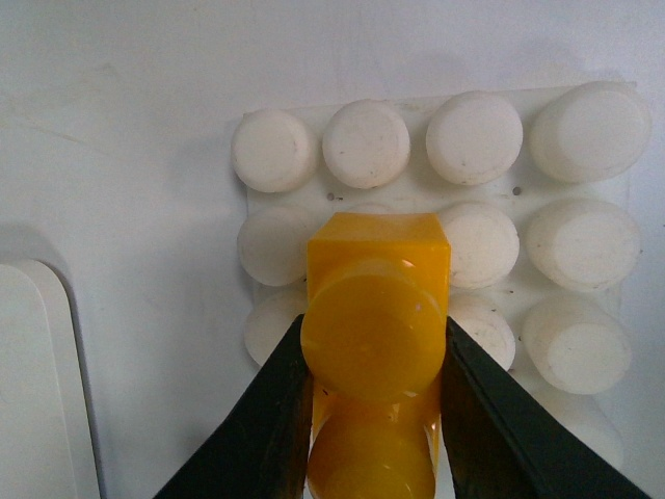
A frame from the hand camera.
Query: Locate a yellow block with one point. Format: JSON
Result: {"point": [376, 312]}
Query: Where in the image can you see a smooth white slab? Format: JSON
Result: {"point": [41, 386]}
